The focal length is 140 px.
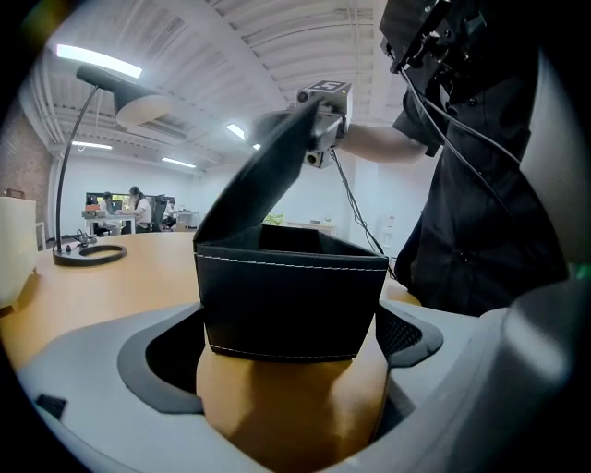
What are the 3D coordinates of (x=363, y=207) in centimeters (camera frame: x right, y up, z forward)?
(152.4, 59.9, 297.7)

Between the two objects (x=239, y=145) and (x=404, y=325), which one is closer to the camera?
(x=404, y=325)

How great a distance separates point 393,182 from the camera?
9.424ft

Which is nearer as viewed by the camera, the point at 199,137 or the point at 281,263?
the point at 281,263

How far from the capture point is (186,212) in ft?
15.323

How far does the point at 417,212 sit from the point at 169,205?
8054mm

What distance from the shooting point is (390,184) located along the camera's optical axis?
290.2 centimetres

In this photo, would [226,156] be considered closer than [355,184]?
No

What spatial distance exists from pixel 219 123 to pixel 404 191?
4679 millimetres

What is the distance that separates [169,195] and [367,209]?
6814 mm

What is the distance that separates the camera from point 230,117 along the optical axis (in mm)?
2371

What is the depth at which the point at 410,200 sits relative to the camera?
280.3 cm

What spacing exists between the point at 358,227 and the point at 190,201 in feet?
20.893

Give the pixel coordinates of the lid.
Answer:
(262, 175)

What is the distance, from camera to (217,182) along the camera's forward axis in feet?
15.039

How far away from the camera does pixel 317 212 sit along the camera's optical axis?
11.375ft

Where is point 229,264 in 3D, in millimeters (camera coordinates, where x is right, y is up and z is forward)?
(-38, -18, 73)

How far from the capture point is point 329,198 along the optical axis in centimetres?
337.2
